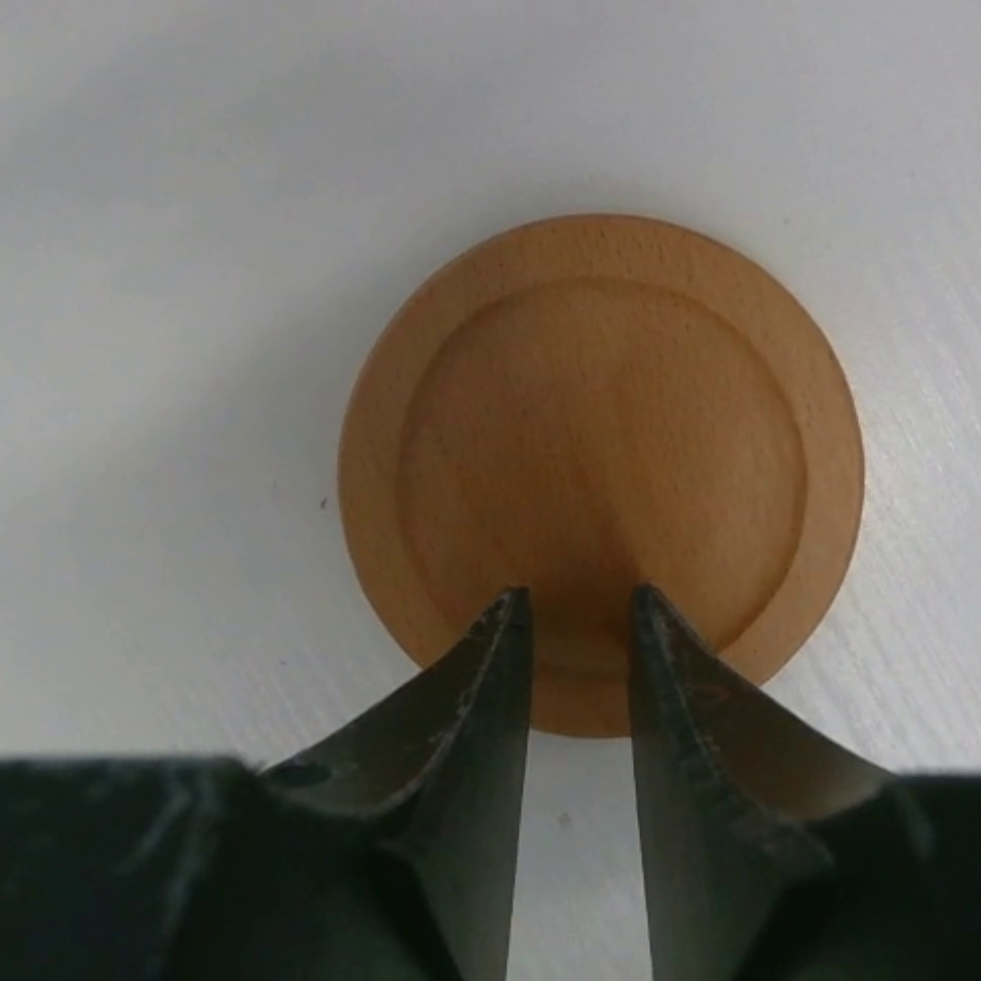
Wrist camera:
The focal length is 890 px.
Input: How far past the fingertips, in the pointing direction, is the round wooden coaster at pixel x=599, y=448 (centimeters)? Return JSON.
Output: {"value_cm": 1.9}
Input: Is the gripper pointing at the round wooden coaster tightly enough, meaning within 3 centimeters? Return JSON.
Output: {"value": true}
